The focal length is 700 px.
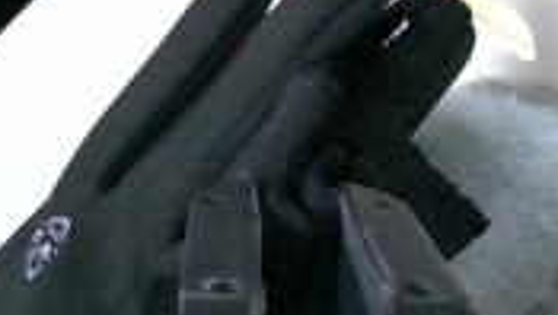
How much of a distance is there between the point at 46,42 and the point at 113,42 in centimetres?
2.6

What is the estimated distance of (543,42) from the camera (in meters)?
0.18

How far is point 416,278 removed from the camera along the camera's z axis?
76 millimetres

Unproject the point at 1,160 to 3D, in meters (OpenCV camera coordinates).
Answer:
(-0.108, 0.001, 0.262)

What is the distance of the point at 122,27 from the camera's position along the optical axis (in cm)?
26.0

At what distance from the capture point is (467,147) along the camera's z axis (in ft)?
0.59

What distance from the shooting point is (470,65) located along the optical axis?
205 mm

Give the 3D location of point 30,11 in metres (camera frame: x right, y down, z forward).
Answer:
(-0.088, -0.051, 0.239)

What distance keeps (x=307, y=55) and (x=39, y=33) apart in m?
0.15

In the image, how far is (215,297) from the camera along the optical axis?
73 mm

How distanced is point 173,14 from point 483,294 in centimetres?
16.2

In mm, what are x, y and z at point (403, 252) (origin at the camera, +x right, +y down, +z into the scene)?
(14, 11, 82)

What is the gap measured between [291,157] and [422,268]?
0.04 meters

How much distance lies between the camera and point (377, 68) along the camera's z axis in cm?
13.3

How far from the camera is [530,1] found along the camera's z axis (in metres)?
0.17

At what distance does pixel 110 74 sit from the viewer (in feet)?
0.88
